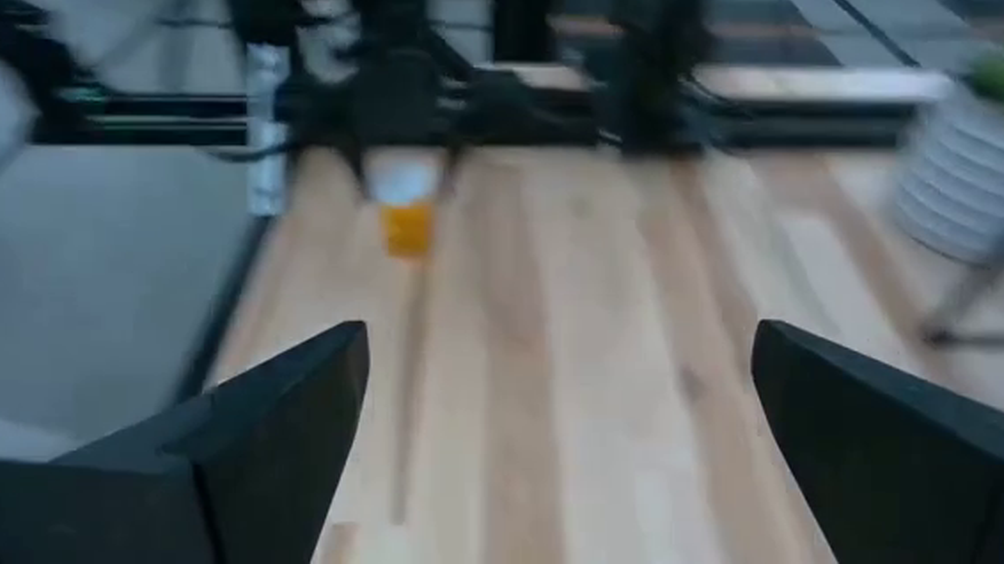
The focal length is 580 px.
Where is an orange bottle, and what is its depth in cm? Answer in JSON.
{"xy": [405, 210], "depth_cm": 45.3}
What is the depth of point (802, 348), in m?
0.090
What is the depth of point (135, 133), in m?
0.590
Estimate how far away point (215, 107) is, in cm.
60.4
